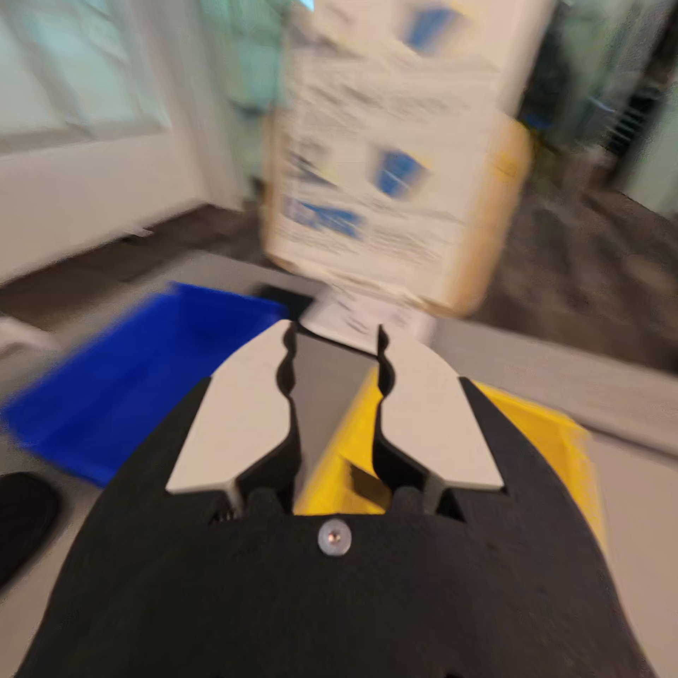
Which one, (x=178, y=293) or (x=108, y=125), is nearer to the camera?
(x=178, y=293)

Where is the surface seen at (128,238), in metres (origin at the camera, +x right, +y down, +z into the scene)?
(-1.887, -0.897, 2.549)

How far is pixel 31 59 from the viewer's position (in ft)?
6.287

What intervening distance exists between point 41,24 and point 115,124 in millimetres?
583

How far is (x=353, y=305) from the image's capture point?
0.596 m

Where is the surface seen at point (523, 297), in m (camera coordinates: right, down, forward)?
(1.189, -0.267, 1.829)

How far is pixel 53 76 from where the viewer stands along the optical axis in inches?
79.74

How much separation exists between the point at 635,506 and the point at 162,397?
0.633m

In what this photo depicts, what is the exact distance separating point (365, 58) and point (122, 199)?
10.178 feet

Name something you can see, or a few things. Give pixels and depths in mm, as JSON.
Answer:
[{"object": "blue bin", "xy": [139, 366], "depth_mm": 461}, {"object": "grey table", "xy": [319, 378], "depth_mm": 471}, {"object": "large pale carton", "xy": [397, 165], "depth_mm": 362}, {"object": "yellow bin", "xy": [340, 458], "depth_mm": 308}, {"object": "dark floor", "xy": [587, 257], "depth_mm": 2192}]

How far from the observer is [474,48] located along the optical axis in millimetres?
299

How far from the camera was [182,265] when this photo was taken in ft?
2.411

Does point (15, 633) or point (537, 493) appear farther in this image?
point (15, 633)

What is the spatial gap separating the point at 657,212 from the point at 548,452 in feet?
13.451

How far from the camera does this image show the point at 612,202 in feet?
9.958

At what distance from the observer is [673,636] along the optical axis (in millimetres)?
255

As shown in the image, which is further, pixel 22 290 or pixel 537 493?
pixel 22 290

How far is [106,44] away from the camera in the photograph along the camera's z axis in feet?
7.327
